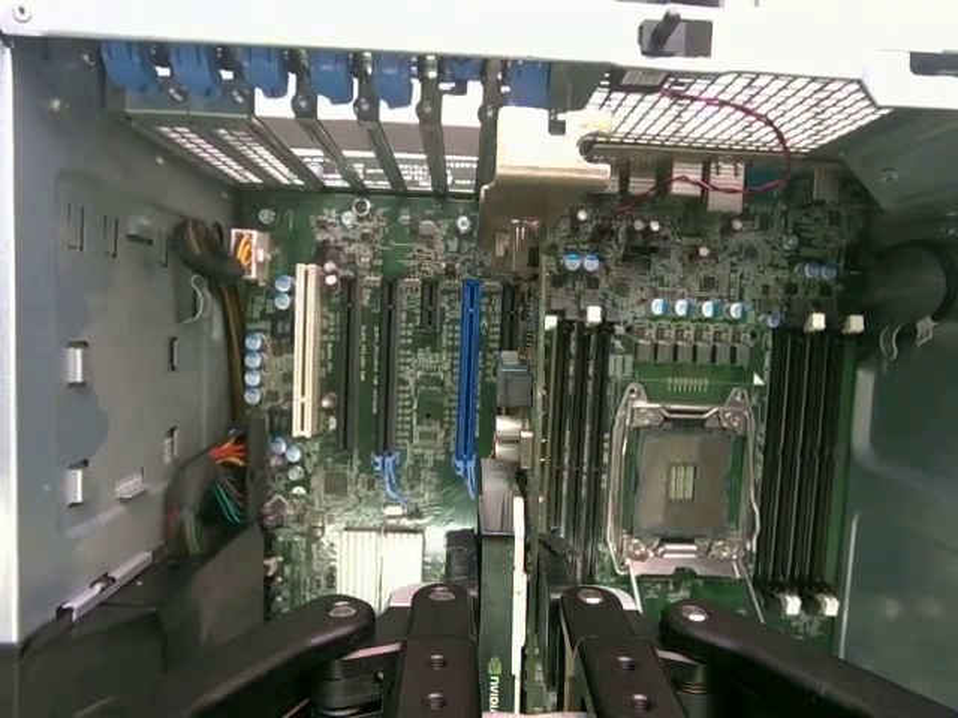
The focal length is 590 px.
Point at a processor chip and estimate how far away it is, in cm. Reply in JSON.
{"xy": [683, 462], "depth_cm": 31.1}
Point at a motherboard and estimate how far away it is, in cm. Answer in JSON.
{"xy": [663, 337], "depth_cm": 30.7}
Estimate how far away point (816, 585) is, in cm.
31.0
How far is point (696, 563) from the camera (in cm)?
30.8
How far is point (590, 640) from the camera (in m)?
0.090
